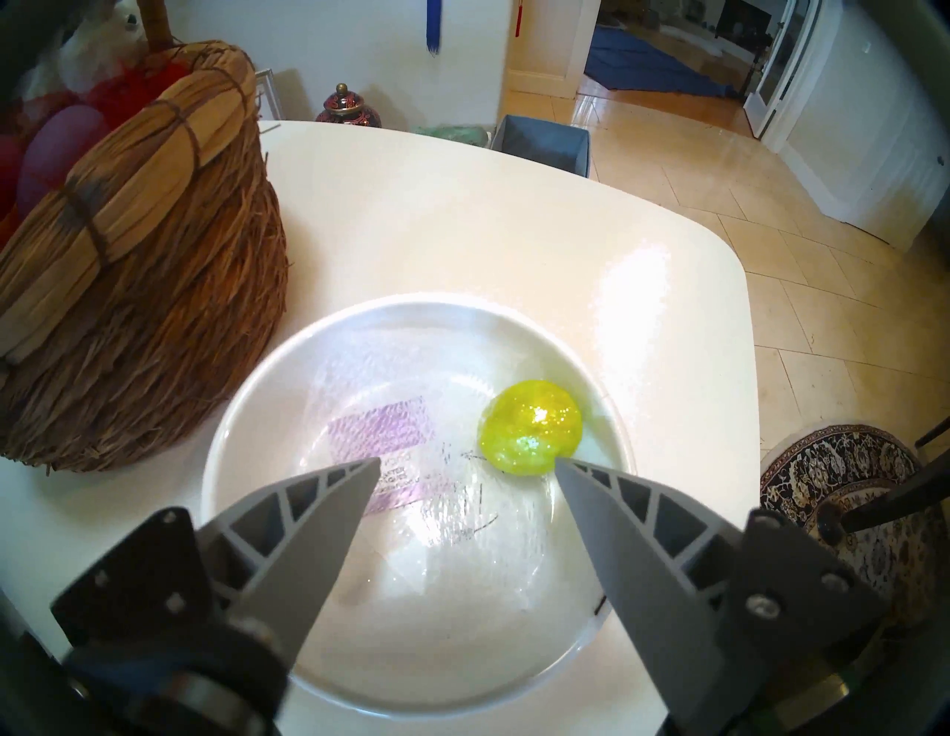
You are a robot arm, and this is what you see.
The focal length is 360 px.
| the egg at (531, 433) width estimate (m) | 0.039 |
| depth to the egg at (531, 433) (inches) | 4.9 |
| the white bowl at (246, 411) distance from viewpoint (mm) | 119 |
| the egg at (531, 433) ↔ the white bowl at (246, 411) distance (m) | 0.099 |
